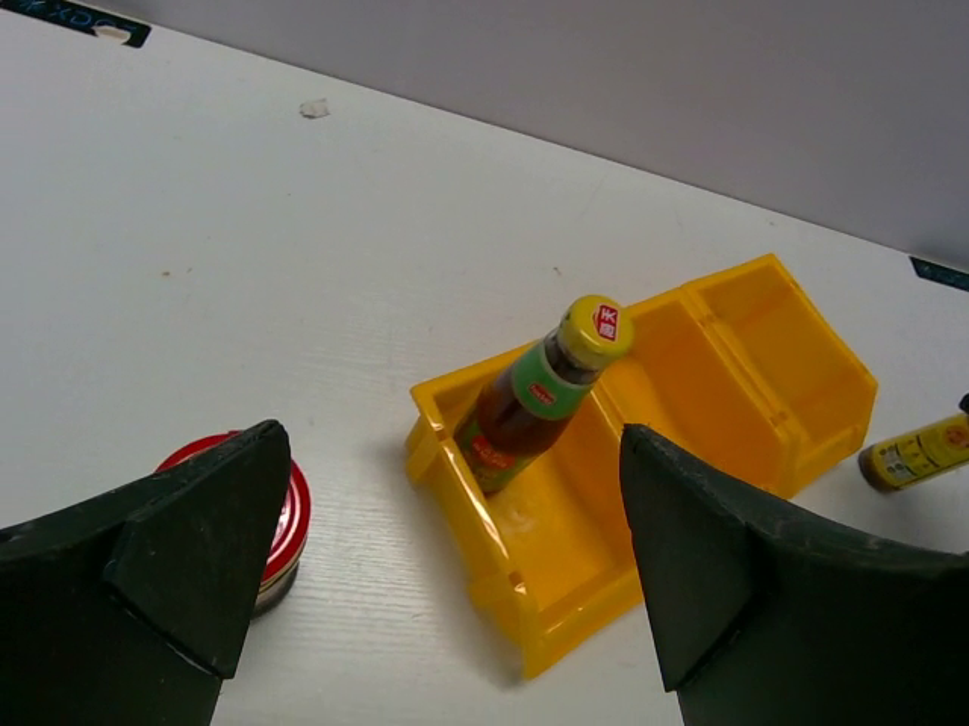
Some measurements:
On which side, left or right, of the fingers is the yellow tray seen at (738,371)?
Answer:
right
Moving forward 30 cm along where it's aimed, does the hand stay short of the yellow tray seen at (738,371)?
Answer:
no
